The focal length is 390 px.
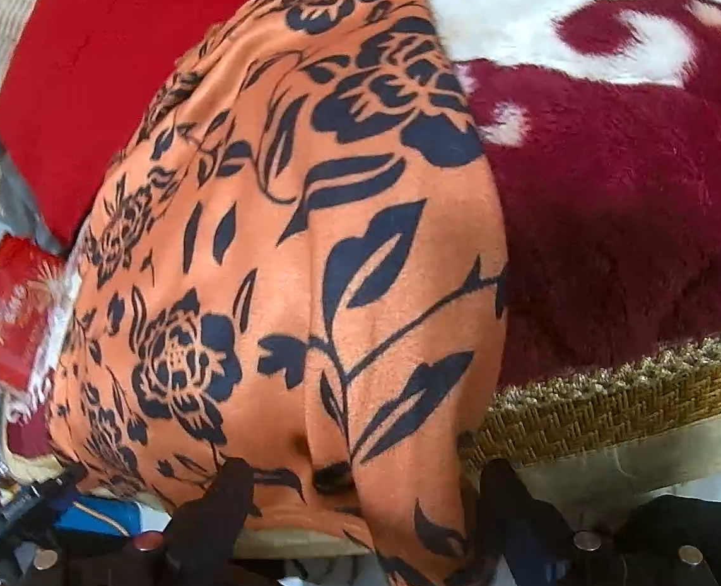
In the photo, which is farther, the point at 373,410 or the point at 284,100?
the point at 284,100

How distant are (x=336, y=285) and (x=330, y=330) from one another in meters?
0.011

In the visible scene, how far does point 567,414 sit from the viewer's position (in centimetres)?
9.7

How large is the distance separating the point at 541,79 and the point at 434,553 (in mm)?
133

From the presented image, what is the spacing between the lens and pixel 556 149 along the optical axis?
87 millimetres

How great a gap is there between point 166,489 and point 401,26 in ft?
0.848

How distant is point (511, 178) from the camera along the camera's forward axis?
92 mm

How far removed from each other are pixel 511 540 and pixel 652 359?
59 millimetres

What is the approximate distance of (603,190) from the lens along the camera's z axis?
0.080 metres

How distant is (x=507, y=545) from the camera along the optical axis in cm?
7.4

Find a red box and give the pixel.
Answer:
[8, 317]

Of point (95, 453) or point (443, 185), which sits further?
point (95, 453)

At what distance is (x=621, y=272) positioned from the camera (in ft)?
0.262

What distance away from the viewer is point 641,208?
7.5 cm

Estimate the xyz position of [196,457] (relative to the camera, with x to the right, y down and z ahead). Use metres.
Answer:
(-0.077, 0.074, 0.156)

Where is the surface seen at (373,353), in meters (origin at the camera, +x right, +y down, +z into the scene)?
(0.003, 0.013, 0.085)

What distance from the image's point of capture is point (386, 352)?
0.276ft

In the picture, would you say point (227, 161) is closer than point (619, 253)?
No
